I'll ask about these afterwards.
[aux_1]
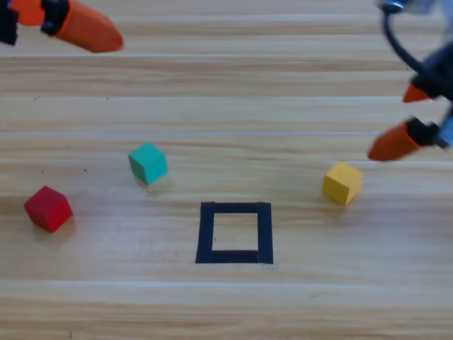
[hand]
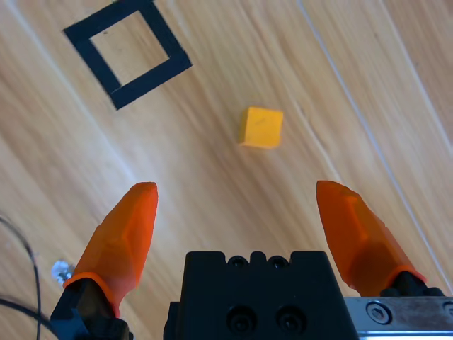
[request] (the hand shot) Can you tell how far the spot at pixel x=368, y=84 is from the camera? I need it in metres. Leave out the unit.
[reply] 0.358
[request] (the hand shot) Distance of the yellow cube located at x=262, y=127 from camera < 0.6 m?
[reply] yes
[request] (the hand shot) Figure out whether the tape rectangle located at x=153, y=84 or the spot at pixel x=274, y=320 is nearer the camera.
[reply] spot at pixel x=274, y=320
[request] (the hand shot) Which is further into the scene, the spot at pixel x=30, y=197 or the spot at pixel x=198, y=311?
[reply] spot at pixel x=30, y=197
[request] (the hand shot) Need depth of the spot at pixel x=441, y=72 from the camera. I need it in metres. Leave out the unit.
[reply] 0.372
